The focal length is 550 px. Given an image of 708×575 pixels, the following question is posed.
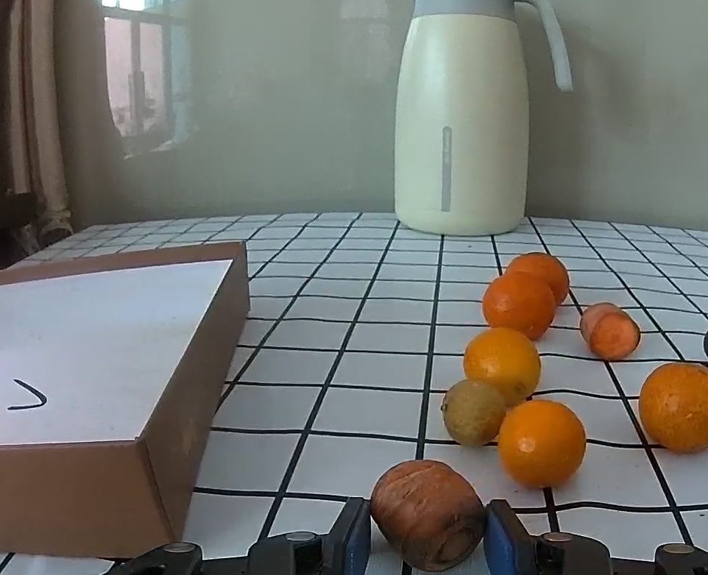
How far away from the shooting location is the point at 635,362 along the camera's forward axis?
0.268 m

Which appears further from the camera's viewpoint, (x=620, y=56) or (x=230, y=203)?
(x=230, y=203)

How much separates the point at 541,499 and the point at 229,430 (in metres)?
0.131

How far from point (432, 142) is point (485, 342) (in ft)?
1.014

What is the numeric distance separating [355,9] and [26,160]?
0.489 meters

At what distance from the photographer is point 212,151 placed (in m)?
0.683

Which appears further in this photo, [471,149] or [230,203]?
[230,203]

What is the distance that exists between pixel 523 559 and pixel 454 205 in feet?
1.443

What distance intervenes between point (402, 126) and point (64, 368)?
1.230 ft

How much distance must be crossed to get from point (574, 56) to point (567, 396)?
49.0 centimetres

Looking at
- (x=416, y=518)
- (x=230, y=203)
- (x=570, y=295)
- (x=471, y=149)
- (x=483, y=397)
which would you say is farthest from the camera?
(x=230, y=203)

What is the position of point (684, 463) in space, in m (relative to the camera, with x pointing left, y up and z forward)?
(-0.131, -0.067, 0.183)

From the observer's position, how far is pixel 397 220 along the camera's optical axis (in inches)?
23.38

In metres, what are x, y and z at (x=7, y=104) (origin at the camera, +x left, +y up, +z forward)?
(0.496, 0.280, 0.642)

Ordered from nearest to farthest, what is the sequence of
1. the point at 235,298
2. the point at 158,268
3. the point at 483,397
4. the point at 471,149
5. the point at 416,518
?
the point at 416,518
the point at 483,397
the point at 235,298
the point at 158,268
the point at 471,149

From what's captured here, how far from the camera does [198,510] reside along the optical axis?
178 mm

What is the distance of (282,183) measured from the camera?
2.231 feet

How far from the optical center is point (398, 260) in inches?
17.93

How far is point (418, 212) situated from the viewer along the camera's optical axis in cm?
52.9

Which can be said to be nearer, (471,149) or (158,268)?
(158,268)

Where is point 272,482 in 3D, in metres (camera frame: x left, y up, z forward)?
(0.031, -0.070, 0.192)

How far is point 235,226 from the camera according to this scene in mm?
602

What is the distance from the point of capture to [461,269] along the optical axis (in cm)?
42.9
